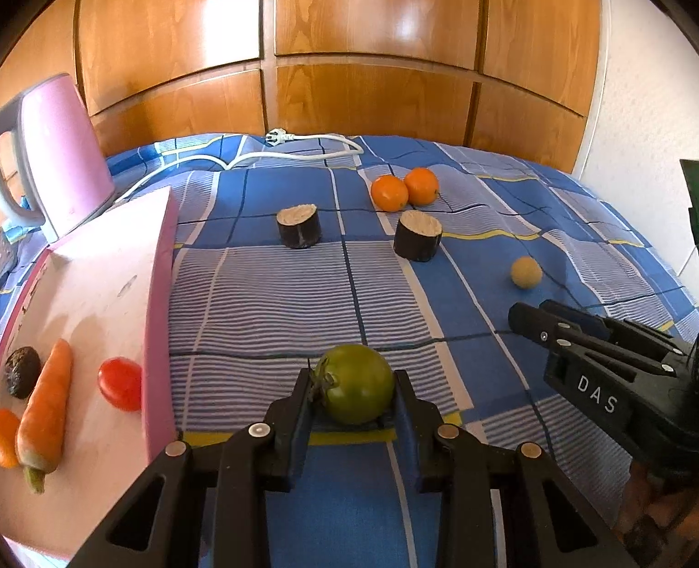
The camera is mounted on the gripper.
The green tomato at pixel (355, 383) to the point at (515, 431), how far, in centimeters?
about 8.5 centimeters
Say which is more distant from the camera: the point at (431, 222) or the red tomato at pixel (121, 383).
the point at (431, 222)
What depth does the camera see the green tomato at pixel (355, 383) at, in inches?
about 3.9 inches
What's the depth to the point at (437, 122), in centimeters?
about 46.5 centimeters
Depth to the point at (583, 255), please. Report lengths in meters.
about 0.233 meters
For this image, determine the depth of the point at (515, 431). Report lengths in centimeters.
about 10.4 centimeters
